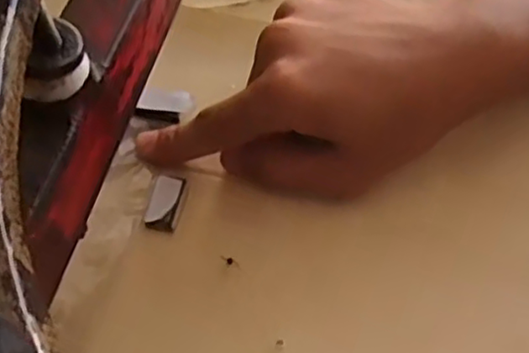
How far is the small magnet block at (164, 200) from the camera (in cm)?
29.8
